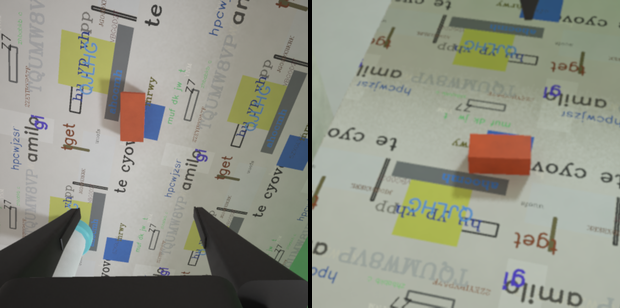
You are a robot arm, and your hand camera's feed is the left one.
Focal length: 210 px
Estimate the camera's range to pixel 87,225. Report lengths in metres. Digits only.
0.430
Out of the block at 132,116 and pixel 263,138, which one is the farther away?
pixel 263,138
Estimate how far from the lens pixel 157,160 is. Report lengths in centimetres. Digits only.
39.1
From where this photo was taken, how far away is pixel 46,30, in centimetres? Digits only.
31.4
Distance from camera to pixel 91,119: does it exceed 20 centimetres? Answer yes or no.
yes
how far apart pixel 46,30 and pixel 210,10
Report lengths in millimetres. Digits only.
250
